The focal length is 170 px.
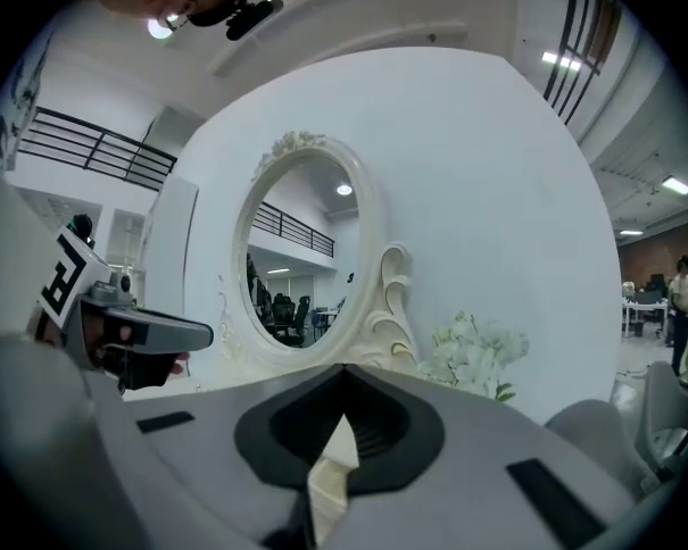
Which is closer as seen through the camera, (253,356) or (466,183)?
(466,183)

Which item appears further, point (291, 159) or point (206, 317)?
point (206, 317)

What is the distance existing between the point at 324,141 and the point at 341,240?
0.946 ft

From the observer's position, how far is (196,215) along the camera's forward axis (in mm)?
891

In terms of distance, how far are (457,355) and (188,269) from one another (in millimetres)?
1317

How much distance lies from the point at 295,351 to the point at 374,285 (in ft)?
0.828

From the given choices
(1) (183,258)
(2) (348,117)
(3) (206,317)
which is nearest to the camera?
(2) (348,117)

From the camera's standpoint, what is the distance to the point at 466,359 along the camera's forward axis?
0.163 m

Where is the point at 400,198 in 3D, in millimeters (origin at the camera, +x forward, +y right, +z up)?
(339, 121, 164)

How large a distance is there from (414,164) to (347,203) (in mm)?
181

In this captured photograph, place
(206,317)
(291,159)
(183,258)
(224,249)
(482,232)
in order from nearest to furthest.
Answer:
(482,232)
(291,159)
(224,249)
(206,317)
(183,258)

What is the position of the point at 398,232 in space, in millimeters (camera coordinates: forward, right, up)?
(335, 111, 87)

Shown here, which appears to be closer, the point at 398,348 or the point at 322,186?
the point at 398,348

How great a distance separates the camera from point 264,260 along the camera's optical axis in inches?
20.76

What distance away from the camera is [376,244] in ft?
1.037

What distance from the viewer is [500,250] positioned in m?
0.257

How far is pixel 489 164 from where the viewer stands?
0.888ft

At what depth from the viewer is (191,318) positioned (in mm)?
788

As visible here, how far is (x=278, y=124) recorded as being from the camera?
0.562 m

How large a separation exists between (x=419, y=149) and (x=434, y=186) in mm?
112

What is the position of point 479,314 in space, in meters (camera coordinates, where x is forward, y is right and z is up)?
(0.261, 0.245, -0.071)

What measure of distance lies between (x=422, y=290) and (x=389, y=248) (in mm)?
101

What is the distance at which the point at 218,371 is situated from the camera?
1.808ft
